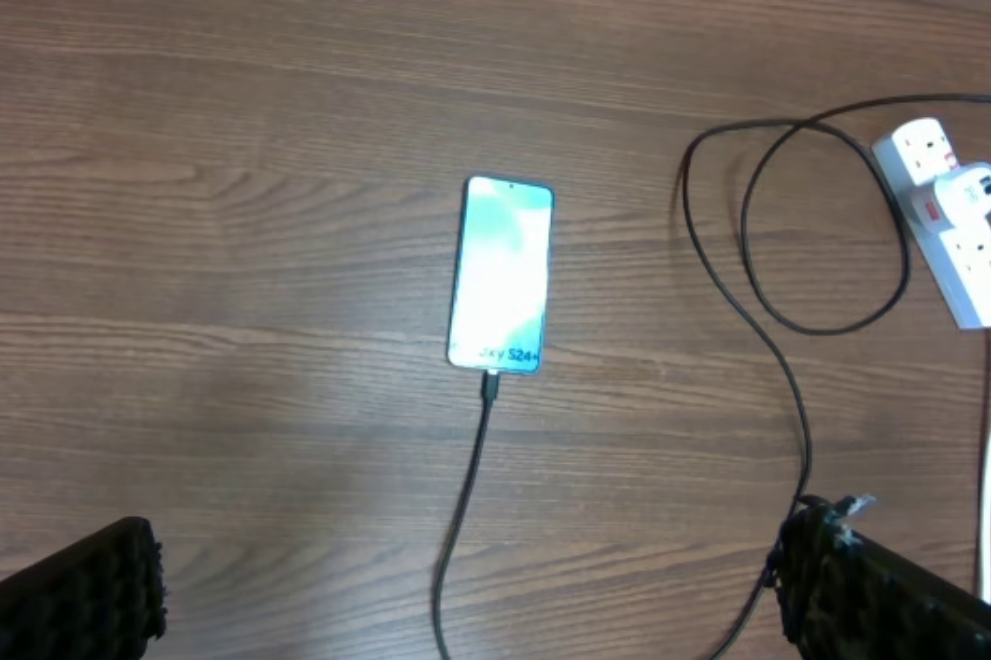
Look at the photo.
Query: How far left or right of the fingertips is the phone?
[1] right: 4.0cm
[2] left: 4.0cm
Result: 1
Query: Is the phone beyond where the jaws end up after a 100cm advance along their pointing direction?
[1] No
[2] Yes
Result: 1
